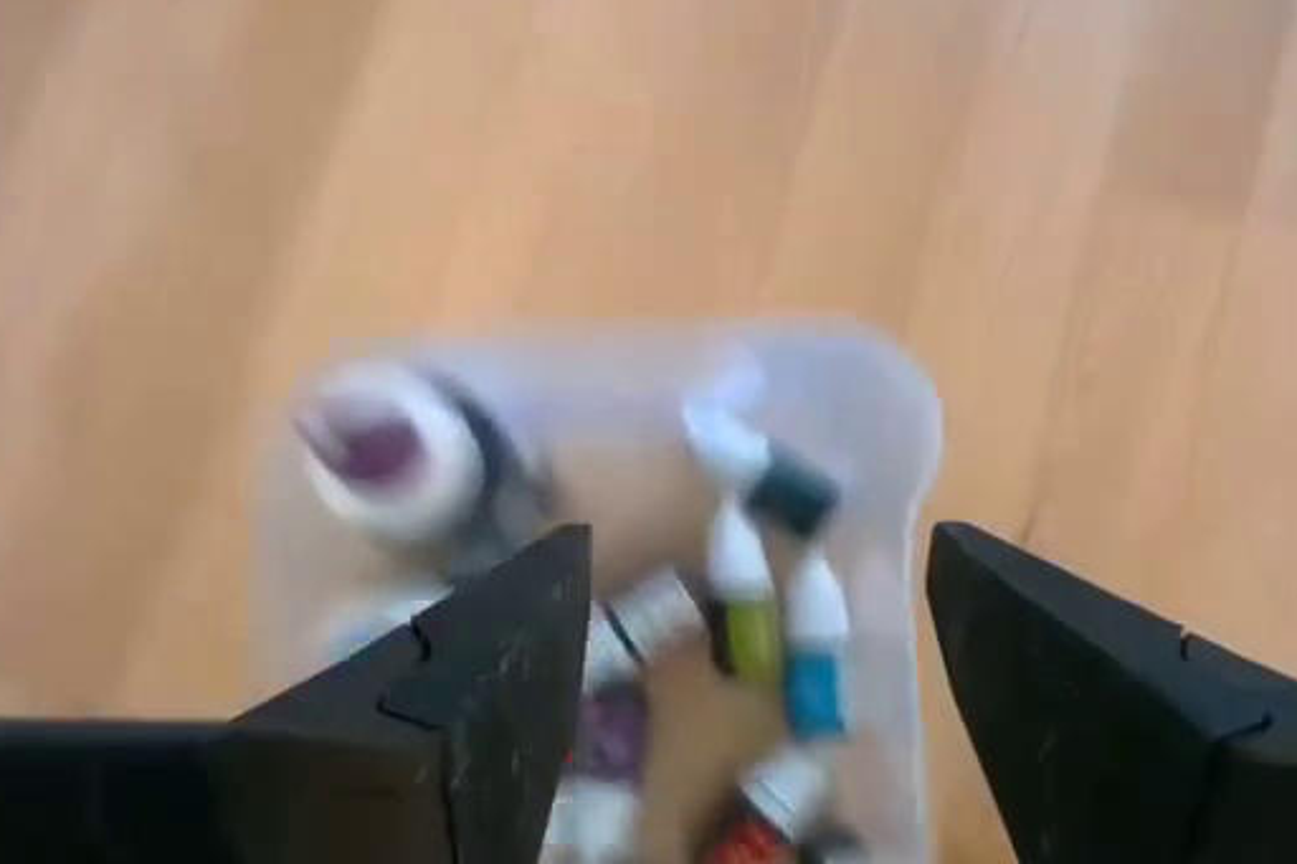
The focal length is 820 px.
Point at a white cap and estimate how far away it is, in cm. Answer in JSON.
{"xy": [735, 568], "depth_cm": 22.6}
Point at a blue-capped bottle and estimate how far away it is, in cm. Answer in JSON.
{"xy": [819, 614], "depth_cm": 22.5}
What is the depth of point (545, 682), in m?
0.083
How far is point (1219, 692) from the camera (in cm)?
6.2
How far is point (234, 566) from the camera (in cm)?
23.6
